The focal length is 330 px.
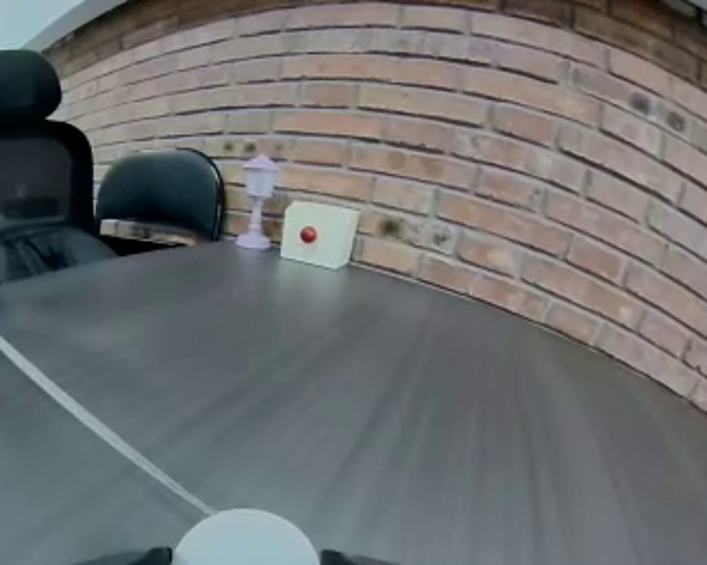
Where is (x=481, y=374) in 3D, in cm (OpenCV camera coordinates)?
(13.1, 8.5, 32.6)

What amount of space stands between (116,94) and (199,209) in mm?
547

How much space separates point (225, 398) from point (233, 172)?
2.332 ft

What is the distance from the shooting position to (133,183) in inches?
31.63

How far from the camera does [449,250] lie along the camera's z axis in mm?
666

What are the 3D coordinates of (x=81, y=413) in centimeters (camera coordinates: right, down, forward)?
(-14.8, 6.6, 12.8)

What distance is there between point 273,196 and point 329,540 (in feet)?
2.401

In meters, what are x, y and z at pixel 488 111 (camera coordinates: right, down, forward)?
(0.251, -0.311, 0.610)

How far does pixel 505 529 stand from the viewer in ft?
0.466

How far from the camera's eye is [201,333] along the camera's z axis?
0.259 m

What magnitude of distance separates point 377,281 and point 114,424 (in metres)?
0.517

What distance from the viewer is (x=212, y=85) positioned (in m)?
0.750

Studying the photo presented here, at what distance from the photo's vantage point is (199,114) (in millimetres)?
773

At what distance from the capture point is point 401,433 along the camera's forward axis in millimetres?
198

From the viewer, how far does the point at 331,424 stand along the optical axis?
0.615ft

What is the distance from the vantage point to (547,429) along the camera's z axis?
256 millimetres

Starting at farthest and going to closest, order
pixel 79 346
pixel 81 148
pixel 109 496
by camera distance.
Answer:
pixel 81 148 → pixel 79 346 → pixel 109 496

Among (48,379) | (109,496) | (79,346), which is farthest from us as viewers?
(79,346)

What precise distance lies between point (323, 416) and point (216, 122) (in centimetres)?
80.8

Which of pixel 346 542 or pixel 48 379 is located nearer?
pixel 346 542

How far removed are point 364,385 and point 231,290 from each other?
231mm

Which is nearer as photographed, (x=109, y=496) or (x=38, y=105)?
(x=109, y=496)

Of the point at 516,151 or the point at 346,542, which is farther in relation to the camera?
the point at 516,151
